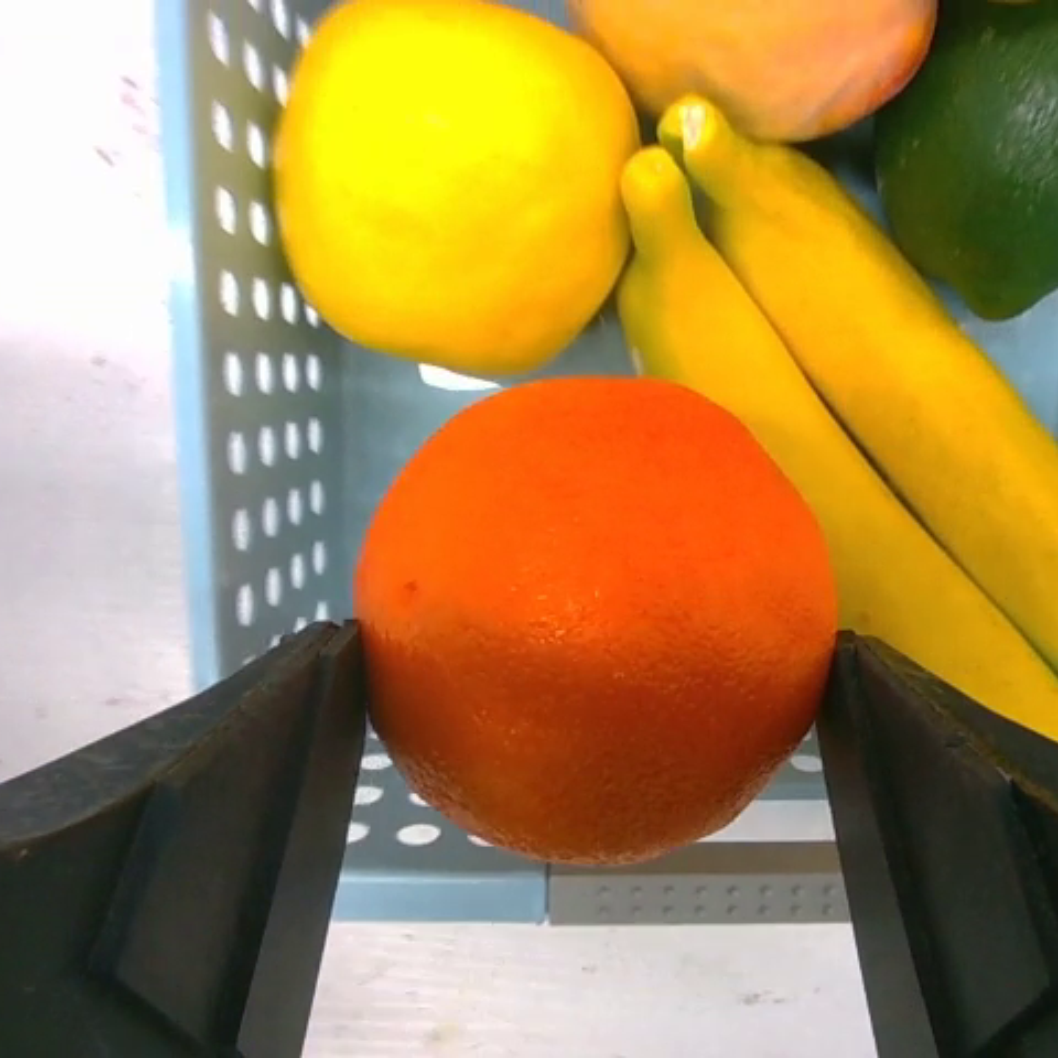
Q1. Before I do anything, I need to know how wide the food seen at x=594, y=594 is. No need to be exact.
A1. Side to side, the width of the food seen at x=594, y=594 is about 6cm.

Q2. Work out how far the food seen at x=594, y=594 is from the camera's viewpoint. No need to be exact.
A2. The depth of the food seen at x=594, y=594 is 12cm.

